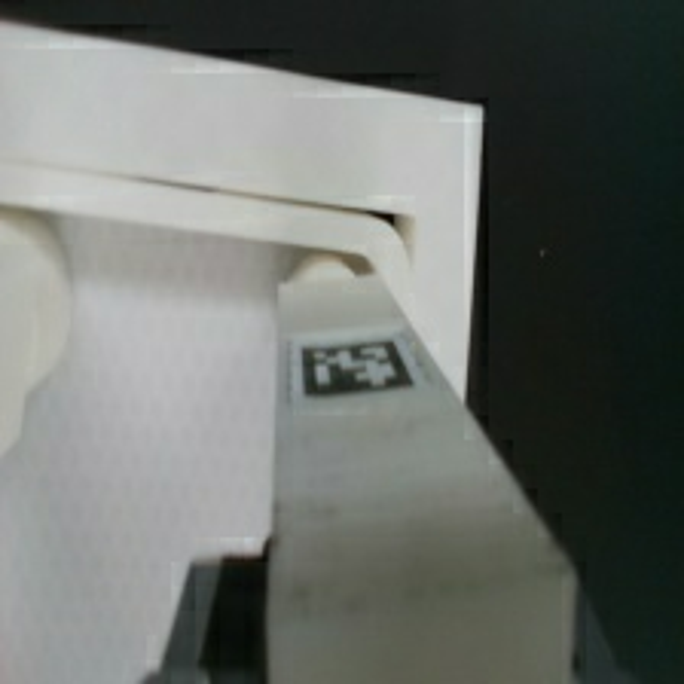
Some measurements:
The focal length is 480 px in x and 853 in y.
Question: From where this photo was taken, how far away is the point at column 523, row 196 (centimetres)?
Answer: 18.6 cm, roughly.

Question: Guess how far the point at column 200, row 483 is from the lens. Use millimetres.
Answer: Maybe 180 mm.

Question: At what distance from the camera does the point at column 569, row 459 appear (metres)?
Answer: Roughly 0.201 m.

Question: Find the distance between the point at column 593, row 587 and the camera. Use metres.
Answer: The camera is 0.209 m from the point at column 593, row 587.

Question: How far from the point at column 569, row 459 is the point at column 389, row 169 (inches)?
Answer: 4.3 in or so.

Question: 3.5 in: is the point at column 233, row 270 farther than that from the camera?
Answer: Yes

